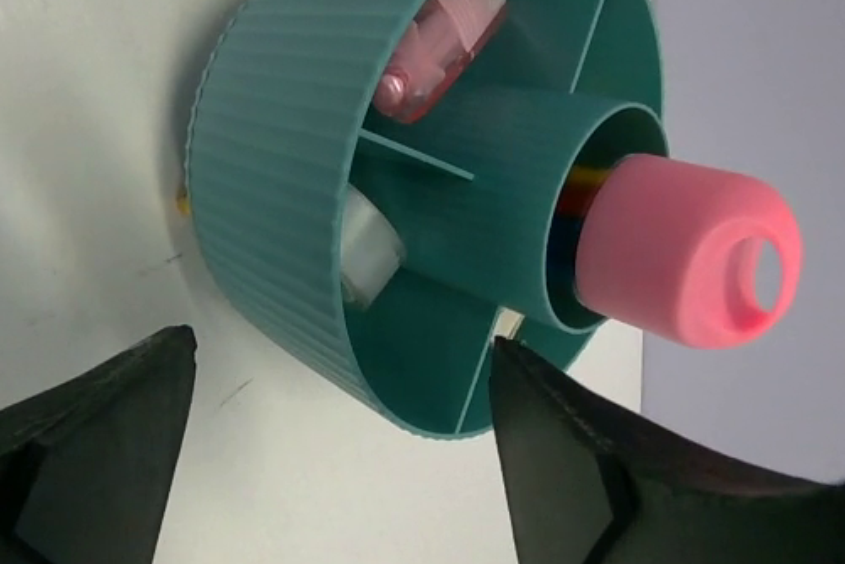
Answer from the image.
I need the approach-axis distance from the fingertips to the round teal organiser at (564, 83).
A. 15.0 centimetres
B. 7.8 centimetres
C. 4.1 centimetres
B
How far to the left or right of where the gripper is pointing is the round teal organiser?
A. 6.2 centimetres right
B. 6.2 centimetres left
A
